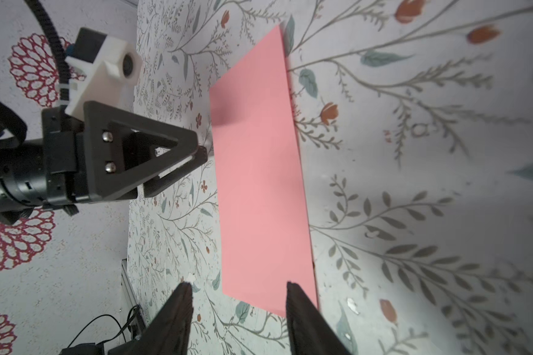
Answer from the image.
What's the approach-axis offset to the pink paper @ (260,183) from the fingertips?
89 mm
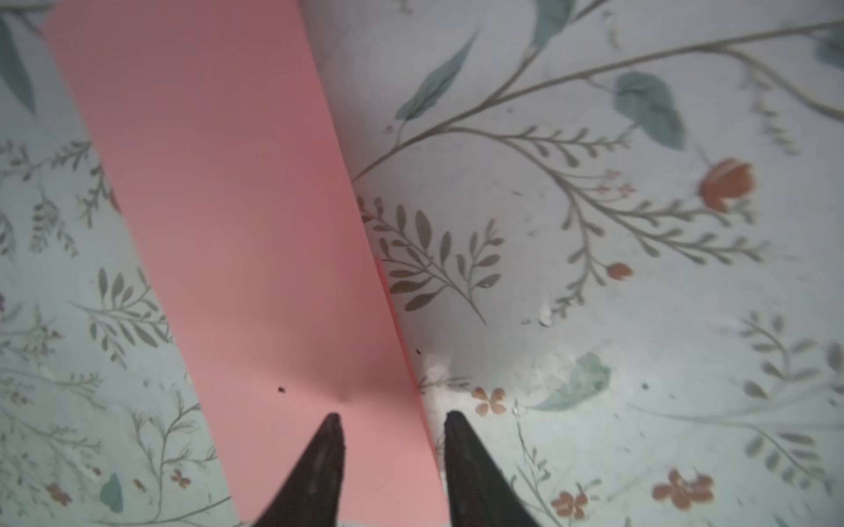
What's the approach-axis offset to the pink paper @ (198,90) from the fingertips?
48 mm
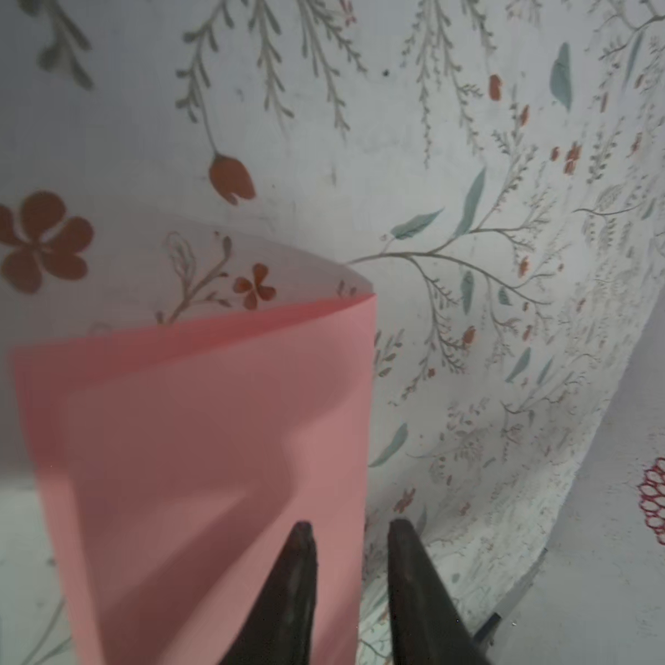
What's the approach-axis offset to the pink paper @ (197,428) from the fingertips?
15 mm
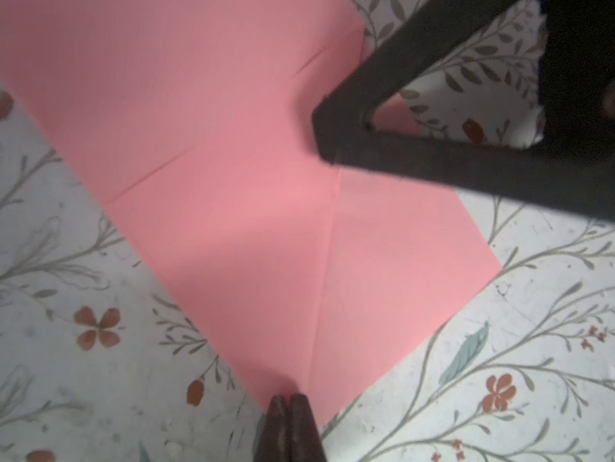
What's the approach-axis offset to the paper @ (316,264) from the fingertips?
22 mm
